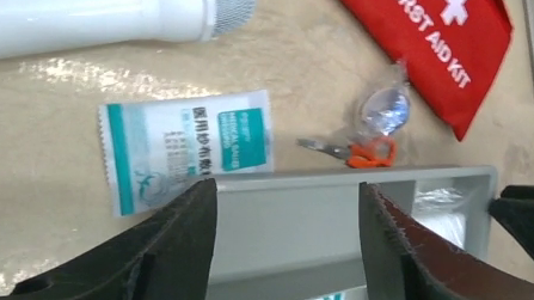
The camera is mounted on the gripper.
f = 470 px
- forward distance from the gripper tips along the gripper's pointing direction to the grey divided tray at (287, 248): 4.9cm.
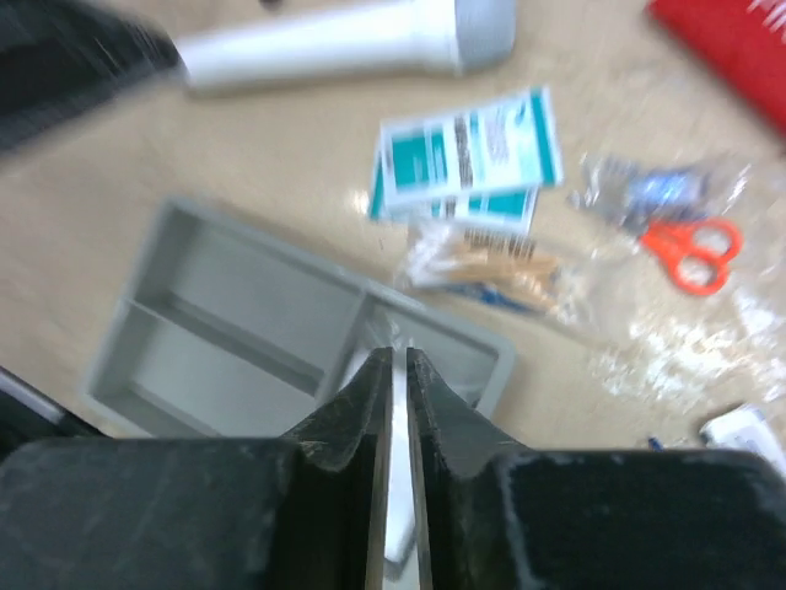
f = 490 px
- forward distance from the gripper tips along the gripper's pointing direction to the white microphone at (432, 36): 19.6cm.
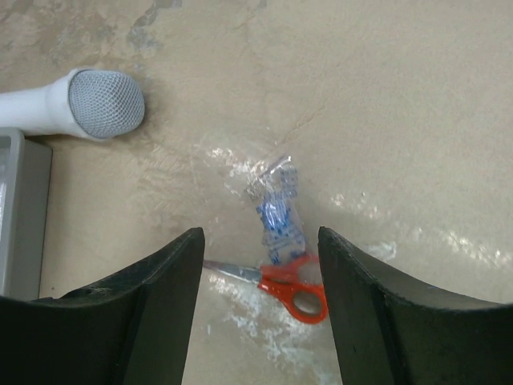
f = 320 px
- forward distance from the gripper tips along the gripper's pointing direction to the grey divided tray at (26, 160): 8.4cm.
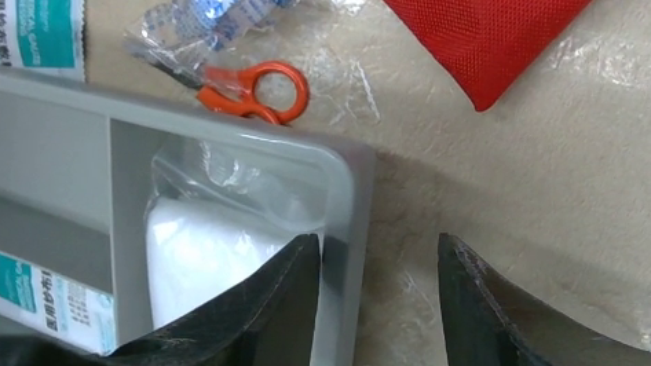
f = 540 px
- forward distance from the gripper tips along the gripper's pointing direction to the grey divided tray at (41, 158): 8.1cm.
